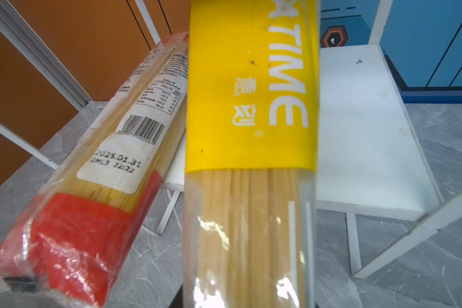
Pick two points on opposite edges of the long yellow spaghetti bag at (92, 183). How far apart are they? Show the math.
Physical size ≈ 25.0 cm
Opposite edges: (42, 293), (158, 43)
Apparent size = √((158 - 42)² + (293 - 43)²) = 276 px
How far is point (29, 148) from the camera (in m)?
0.15
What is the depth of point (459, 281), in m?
0.21
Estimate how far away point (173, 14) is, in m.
0.39
